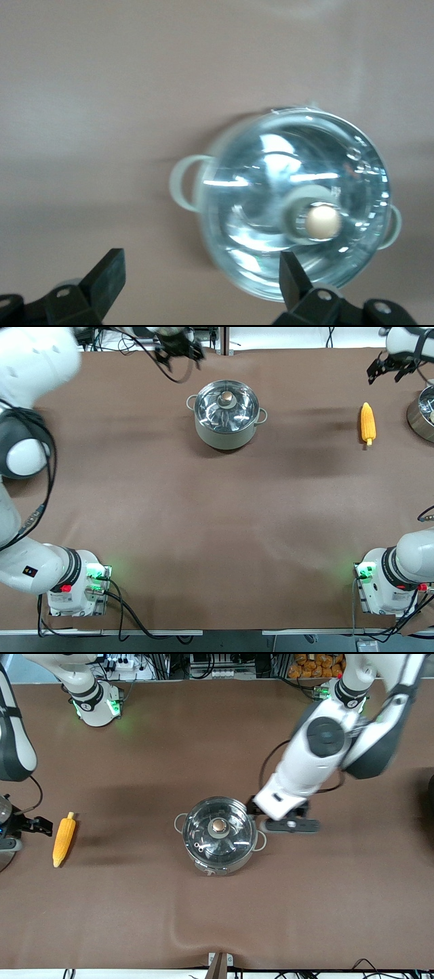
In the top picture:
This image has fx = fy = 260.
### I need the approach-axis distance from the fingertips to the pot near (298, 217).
104 millimeters

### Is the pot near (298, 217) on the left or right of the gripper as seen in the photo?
right

